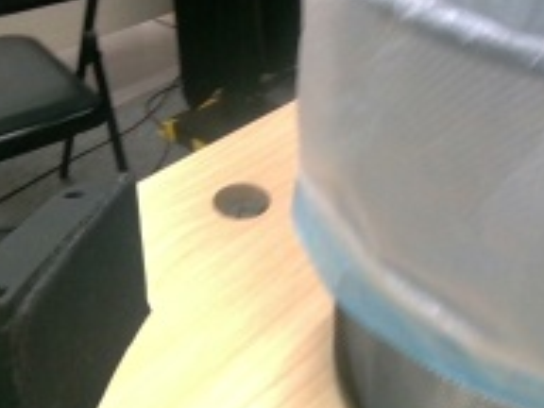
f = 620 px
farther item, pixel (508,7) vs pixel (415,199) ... Pixel (508,7).
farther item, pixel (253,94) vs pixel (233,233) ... Pixel (253,94).
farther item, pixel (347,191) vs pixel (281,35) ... Pixel (281,35).
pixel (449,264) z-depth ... 9 in.
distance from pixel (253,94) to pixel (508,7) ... 60 in.
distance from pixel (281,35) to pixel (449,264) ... 65 in.
